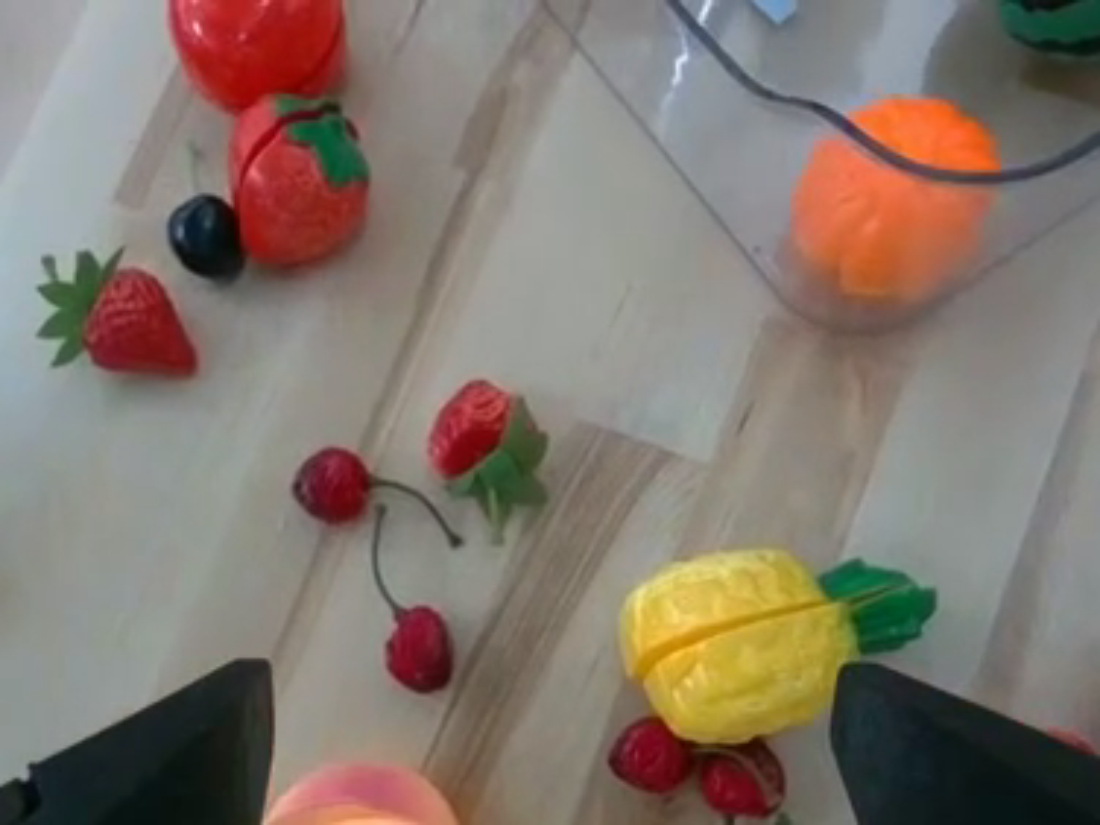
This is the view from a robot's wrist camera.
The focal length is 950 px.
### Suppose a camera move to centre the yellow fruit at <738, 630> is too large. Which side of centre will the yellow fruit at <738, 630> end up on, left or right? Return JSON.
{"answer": "left"}

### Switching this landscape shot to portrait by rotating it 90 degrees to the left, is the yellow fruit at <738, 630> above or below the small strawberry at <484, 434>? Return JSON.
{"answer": "above"}

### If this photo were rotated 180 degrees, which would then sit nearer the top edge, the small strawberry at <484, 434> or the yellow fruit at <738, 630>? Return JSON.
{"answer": "the yellow fruit"}

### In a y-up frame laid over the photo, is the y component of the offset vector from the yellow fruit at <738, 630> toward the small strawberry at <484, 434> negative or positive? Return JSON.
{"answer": "positive"}

